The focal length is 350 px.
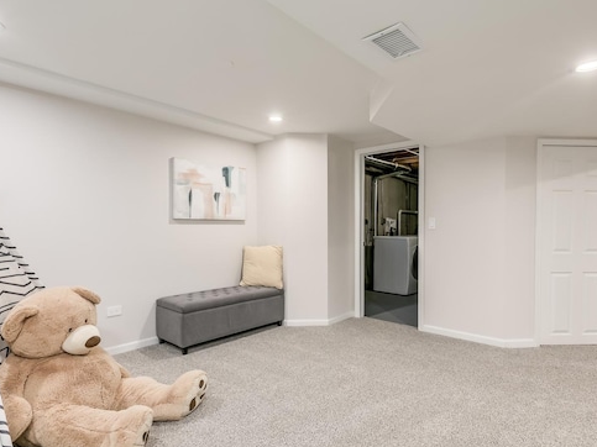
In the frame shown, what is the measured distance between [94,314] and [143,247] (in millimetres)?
1226

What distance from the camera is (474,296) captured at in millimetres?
3429

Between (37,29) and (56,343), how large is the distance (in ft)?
5.60

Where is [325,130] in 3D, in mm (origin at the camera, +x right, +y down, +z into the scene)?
(300, -1019, 3839)

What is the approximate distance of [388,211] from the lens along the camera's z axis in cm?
678

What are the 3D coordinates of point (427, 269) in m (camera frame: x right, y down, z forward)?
(1.40, 0.51, 3.75)

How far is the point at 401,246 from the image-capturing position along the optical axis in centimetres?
584

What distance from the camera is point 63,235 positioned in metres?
2.81

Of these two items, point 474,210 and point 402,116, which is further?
point 474,210

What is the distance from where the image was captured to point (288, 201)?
13.3ft

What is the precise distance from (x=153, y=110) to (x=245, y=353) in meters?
2.30

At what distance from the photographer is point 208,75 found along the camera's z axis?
2.47 m

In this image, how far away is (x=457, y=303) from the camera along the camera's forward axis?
3.53 meters

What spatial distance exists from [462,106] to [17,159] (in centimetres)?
325

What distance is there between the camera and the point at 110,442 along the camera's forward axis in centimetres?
161

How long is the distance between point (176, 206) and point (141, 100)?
1019 mm

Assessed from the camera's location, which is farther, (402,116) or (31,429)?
(402,116)

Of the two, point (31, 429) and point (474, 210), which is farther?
point (474, 210)

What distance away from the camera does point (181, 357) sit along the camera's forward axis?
9.88 ft

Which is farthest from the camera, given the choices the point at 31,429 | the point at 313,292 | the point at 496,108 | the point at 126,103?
the point at 313,292

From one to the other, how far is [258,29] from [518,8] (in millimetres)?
1195

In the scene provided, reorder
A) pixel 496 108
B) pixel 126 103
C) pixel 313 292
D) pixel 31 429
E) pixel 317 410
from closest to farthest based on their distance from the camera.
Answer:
1. pixel 31 429
2. pixel 317 410
3. pixel 496 108
4. pixel 126 103
5. pixel 313 292

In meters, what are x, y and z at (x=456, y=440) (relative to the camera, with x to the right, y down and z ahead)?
(0.84, 1.16, 1.81)
